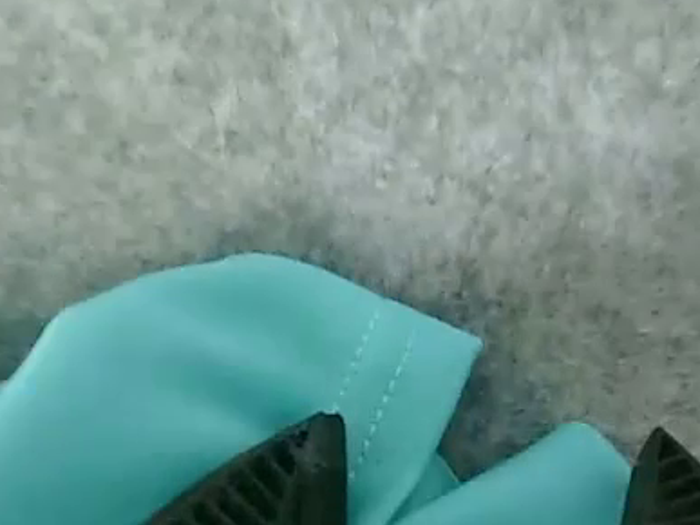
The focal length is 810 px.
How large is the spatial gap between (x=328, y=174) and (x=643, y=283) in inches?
2.10

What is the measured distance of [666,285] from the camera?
5.00 inches

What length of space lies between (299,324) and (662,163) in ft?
0.202

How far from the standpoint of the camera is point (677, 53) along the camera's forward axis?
123 millimetres

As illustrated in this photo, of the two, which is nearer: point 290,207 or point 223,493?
point 223,493

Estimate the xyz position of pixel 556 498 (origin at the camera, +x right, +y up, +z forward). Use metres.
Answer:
(0.031, -0.035, 0.119)

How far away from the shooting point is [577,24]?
124 mm

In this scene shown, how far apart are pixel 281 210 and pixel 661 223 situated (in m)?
0.061

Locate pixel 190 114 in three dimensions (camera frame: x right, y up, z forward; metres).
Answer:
(-0.025, 0.023, 0.134)

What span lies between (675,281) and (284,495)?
0.226ft

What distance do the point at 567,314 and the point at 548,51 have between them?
4.1 centimetres

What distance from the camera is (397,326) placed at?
126 mm

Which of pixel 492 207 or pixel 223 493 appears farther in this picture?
pixel 492 207

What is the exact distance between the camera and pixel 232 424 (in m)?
0.124

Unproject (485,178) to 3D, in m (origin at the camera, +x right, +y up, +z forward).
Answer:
(0.021, 0.013, 0.129)

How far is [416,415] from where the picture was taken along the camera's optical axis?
0.405 ft

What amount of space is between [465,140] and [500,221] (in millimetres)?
14

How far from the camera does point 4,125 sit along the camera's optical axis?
5.45 inches

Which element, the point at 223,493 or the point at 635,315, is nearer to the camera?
the point at 223,493

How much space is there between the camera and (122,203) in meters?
0.137

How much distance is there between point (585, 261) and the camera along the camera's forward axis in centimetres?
12.8
